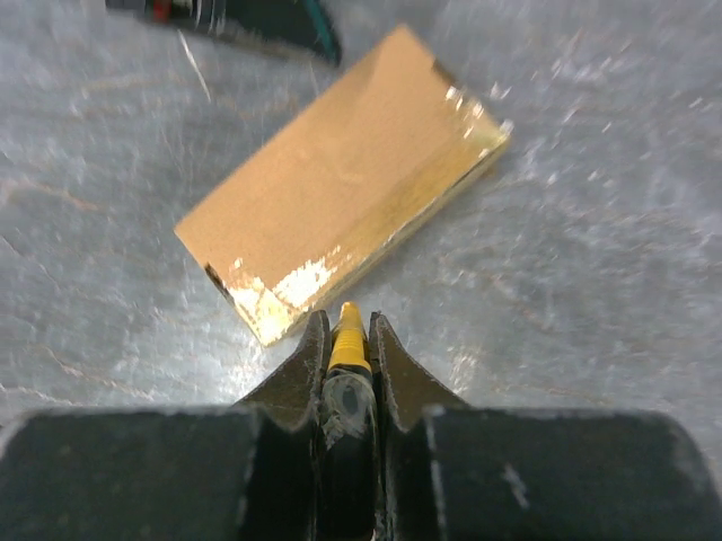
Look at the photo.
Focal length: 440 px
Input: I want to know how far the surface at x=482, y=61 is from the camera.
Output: 295 mm.
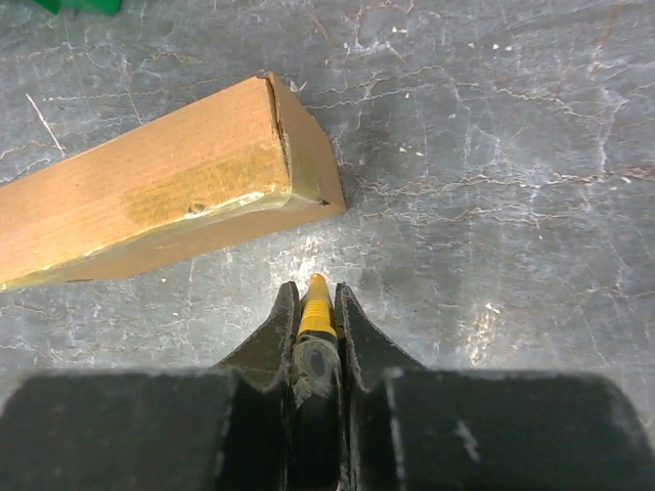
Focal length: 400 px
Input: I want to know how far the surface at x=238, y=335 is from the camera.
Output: 274 mm.
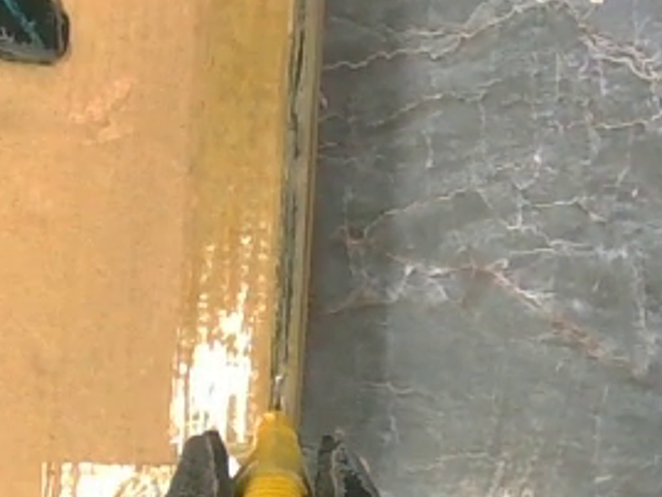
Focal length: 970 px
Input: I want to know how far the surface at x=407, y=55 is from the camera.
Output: 258 mm.
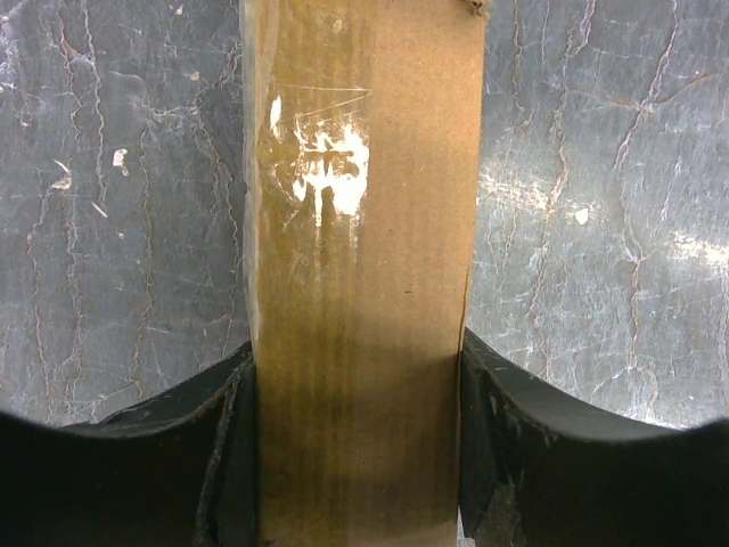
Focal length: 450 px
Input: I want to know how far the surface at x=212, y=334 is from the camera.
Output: 195 mm.
